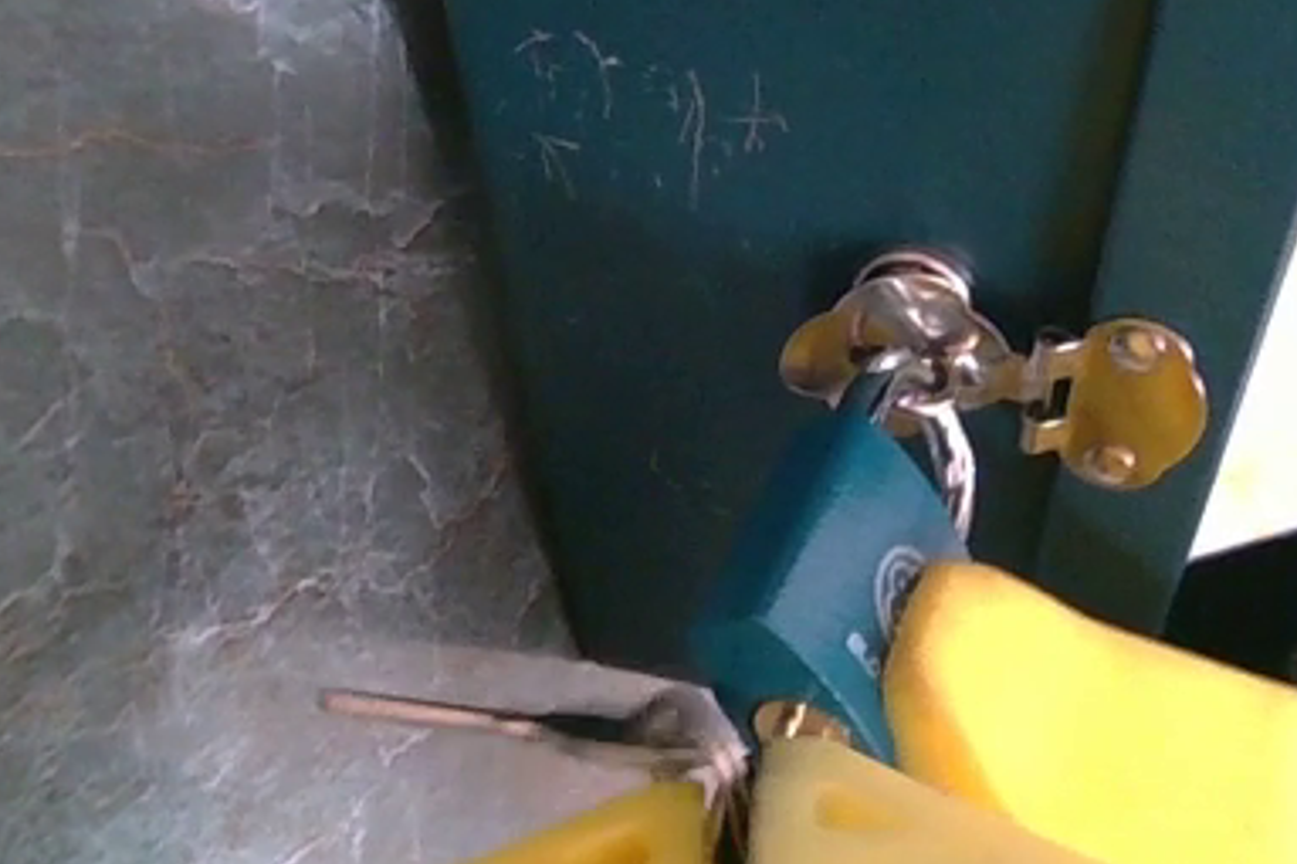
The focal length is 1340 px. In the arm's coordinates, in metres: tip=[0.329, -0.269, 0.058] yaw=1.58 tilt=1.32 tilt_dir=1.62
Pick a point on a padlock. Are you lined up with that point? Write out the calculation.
Padlock: pixel (848, 523)
Going straight down, the gripper lands at: (165, 713)
Gap right in the image ≈ 0.019 m
Gap up in the image ≈ 0.013 m
Image right, in the arm's axes = (cos(yaw), sin(yaw)) = (cos(1.58), sin(1.58)) = (-0.009, 1.000)
Image up, in the arm's axes = (-sin(yaw), cos(yaw)) = (-1.000, -0.009)
Move = gap right · image right + gap up · image up = 0.019 · (-0.009, 1.000) + 0.013 · (-1.000, -0.009) = (-0.013, 0.019) m
Target = tip + move = (0.329, -0.269) + (-0.013, 0.019) = (0.316, -0.250) m
Distance to move = √((-0.013)² + 0.019²) = 0.023 m
Lined up (within 0.02 m)? 0.023 ≥ 0.02, so no
